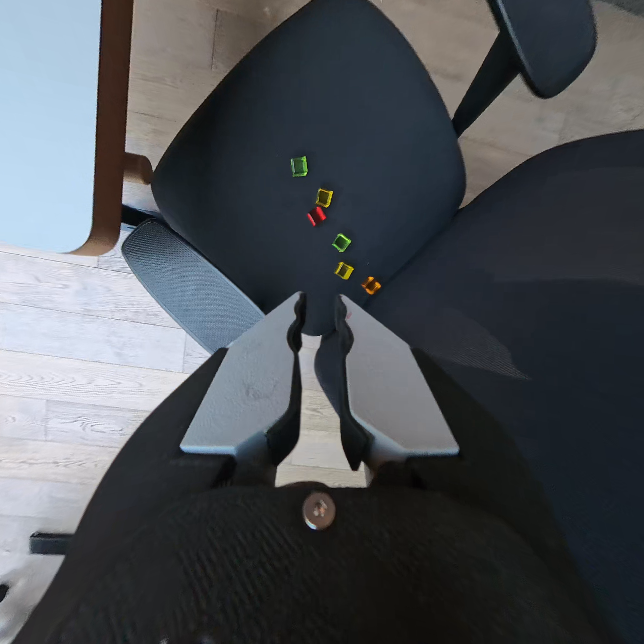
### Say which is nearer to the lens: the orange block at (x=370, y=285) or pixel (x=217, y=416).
Pixel (x=217, y=416)

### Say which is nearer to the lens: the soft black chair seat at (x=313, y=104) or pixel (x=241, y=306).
Pixel (x=241, y=306)

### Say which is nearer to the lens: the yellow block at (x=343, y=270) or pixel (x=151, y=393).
The yellow block at (x=343, y=270)

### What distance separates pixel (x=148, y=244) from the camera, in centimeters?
34.3 centimeters

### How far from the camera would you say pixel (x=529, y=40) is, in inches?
12.4 inches

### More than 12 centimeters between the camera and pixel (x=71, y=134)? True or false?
True

